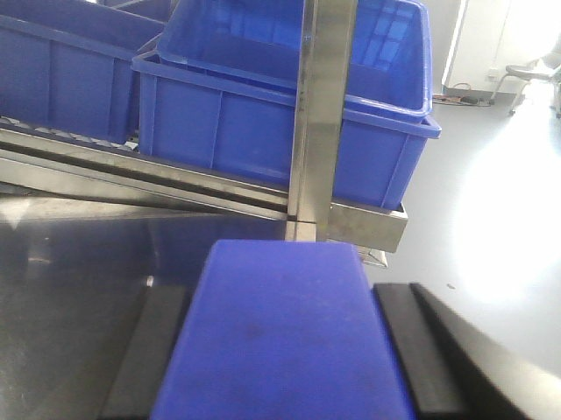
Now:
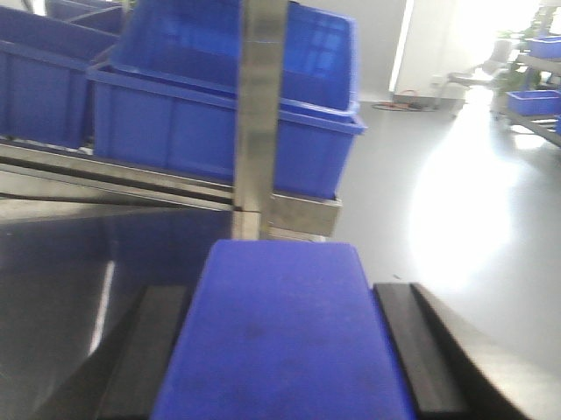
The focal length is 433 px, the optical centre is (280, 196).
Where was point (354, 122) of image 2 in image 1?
[427, 123]
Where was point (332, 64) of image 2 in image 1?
[397, 55]
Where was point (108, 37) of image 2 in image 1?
[156, 24]
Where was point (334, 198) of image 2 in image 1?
[401, 209]
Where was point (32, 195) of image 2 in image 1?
[73, 194]
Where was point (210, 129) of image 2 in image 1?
[263, 128]
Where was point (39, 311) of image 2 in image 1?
[72, 336]
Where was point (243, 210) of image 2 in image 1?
[297, 220]
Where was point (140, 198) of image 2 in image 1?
[185, 201]
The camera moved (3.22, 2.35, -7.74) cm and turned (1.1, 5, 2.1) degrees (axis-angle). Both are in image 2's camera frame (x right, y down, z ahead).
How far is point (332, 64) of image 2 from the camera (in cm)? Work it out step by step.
In image 1: (397, 55)
Lens distortion: small
Corrected for the turn = (397, 55) rotated by (-1.1, -5, -2.1) degrees = (352, 63)
Parallax in x = 352 − 332 = 20 px
Pixels from centre = 352 − 280 = 72 px
Depth = (focal length × move right − pixels from centre × move ahead) ÷ parallax = (433 × 3.22 − 72 × (-7.74)) ÷ 20 = (1394.26 − (-557.28)) ÷ 20 = 1951.54 ÷ 20 = 97.6 cm
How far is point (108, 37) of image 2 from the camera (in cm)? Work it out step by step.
In image 1: (156, 24)
Lens distortion: small
Corrected for the turn = (156, 24) rotated by (-1.1, -5, -2.1) degrees = (109, 34)
Parallax in y = 34 − 37 = -3 px, too small to triangulate
Depth ≈ 92.0 cm
